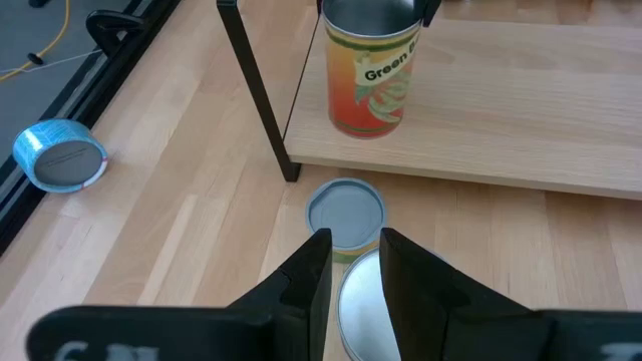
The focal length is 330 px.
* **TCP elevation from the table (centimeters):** 16.4
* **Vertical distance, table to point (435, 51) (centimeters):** 4.5
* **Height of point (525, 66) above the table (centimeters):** 4.5
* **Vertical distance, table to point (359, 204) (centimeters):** 2.5
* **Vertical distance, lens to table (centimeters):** 26.9
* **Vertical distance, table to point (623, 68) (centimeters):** 4.5
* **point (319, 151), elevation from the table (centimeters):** 4.4
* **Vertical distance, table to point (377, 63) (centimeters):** 12.1
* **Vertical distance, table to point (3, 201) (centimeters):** 1.8
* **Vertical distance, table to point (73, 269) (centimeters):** 0.0
